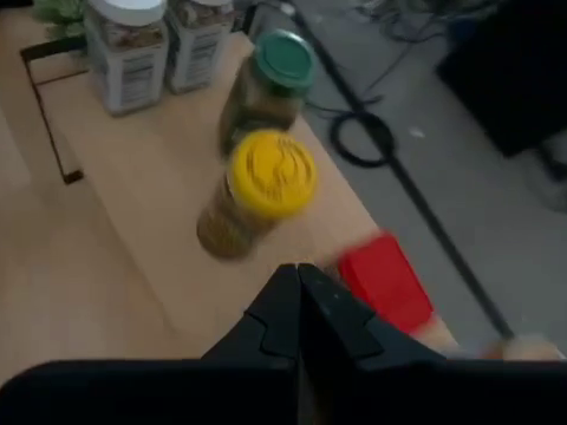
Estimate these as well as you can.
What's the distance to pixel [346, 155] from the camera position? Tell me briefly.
The estimated depth of pixel [346, 155] from the camera is 161.2 centimeters.
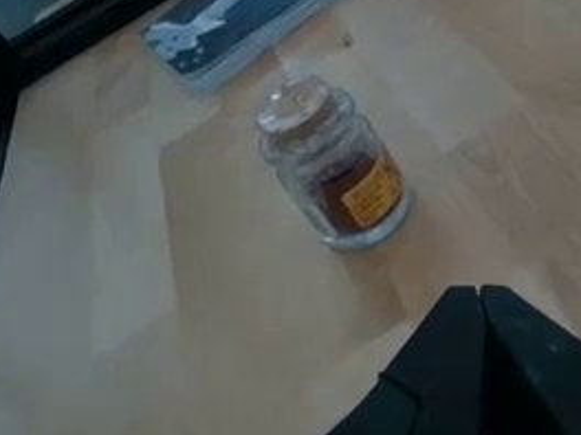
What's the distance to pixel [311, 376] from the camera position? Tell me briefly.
The estimated depth of pixel [311, 376] from the camera is 24.9 centimeters.
